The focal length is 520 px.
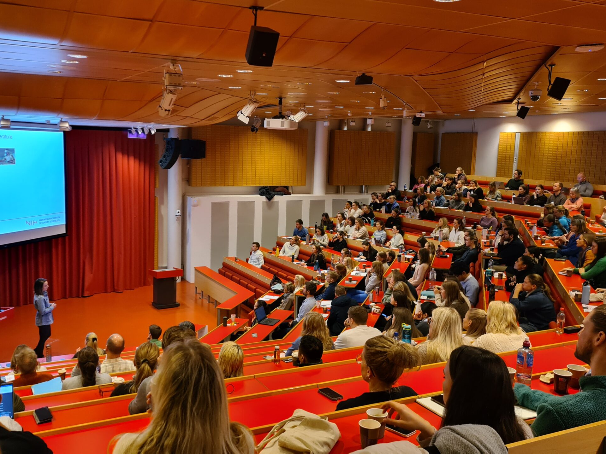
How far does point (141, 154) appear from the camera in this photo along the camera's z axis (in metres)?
12.9

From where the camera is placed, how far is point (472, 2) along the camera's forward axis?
3317 mm

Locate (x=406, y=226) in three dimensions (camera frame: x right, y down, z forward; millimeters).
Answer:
(2524, -4, 13041)

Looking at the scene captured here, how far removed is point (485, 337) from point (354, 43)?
105 inches

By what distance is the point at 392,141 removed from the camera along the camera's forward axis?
17381mm

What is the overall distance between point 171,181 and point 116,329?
194 inches

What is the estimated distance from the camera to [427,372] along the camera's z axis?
3.53 m

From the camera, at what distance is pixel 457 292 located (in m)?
5.46

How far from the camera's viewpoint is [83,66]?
5.40 meters

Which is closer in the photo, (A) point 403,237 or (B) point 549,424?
(B) point 549,424

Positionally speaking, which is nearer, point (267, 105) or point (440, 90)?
point (440, 90)

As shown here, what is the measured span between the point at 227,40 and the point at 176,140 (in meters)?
8.54

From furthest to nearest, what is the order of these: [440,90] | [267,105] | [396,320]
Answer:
[267,105], [440,90], [396,320]

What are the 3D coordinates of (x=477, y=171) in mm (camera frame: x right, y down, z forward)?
(5805, -1845, 17943)

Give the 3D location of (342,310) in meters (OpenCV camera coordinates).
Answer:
(0.50, 1.06, 6.73)

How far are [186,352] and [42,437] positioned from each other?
4.80ft

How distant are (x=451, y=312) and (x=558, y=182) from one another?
36.1 feet

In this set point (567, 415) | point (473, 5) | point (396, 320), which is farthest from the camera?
point (396, 320)

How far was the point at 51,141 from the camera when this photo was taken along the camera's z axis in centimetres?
1077

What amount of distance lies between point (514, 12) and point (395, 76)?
2.76 meters

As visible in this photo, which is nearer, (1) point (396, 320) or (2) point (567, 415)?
(2) point (567, 415)

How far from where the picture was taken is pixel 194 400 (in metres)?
1.59

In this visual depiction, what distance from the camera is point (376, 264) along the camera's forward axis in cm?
778
